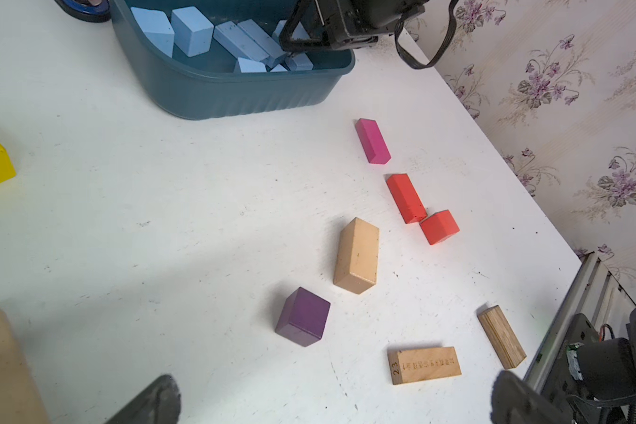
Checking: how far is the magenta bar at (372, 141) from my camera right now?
16.3 in
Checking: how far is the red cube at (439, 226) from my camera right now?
15.1 in
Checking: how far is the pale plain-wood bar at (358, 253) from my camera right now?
11.5 in
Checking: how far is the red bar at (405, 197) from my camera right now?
15.4 in
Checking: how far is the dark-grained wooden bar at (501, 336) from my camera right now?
14.1 in
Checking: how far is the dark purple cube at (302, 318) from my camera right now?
9.4 in
